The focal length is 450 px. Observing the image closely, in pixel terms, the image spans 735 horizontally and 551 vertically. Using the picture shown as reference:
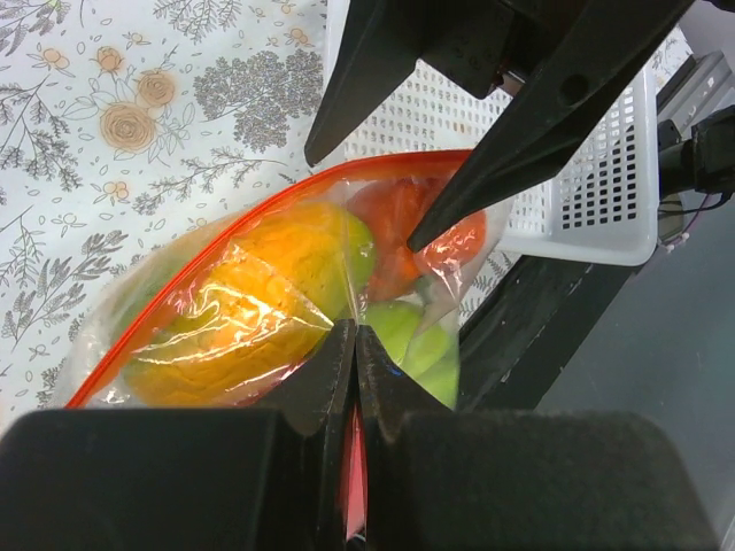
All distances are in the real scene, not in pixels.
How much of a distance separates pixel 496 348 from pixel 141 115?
404 millimetres

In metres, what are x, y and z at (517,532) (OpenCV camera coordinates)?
(0.010, 0.016, 0.029)

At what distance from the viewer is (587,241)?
18.74 inches

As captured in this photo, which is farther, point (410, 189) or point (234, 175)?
point (234, 175)

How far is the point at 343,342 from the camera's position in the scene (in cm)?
12.2

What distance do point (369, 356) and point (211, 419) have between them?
7.8cm

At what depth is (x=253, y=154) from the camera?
1.295ft

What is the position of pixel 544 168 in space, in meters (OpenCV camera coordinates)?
(0.081, -0.048, 0.194)

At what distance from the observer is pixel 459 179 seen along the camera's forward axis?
6.41 inches

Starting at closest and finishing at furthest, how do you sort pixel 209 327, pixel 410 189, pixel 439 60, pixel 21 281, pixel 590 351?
pixel 209 327
pixel 410 189
pixel 439 60
pixel 21 281
pixel 590 351

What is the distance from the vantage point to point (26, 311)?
0.320 m

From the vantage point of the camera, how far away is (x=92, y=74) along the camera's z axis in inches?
13.72

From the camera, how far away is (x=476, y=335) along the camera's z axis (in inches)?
18.76

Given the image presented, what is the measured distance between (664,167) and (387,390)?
0.626 metres

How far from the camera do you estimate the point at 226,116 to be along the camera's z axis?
0.388 meters

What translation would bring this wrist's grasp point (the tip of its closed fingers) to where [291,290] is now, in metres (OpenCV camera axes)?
(-0.023, -0.014, 0.013)

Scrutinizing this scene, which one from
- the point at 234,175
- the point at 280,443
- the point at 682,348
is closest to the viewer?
the point at 280,443

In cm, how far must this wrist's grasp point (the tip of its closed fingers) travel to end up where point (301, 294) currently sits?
2.7

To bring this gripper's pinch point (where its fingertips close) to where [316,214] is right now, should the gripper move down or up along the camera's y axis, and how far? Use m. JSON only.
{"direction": "up", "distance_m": 0.043}

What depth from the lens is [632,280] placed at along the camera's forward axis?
1.916ft

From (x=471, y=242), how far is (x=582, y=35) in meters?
0.094

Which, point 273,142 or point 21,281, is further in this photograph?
point 273,142

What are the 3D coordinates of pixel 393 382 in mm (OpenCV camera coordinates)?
(7, 21, 94)

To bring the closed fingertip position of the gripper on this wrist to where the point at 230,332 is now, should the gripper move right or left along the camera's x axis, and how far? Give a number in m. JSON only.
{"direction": "left", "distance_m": 0.043}

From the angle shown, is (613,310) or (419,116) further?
(613,310)

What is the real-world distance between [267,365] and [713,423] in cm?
73.3

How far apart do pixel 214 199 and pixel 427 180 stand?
0.794ft
